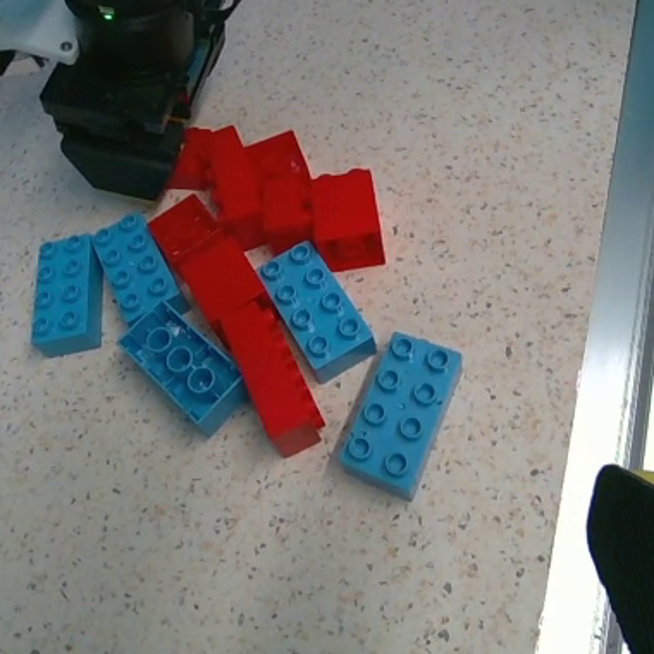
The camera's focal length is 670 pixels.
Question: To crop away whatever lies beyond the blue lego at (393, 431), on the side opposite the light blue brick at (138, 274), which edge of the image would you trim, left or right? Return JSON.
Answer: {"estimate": "right"}

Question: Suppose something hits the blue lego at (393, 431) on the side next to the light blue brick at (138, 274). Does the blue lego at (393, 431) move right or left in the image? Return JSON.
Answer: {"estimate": "right"}

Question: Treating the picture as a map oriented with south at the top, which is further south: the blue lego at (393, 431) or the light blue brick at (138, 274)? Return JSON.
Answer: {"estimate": "the light blue brick"}

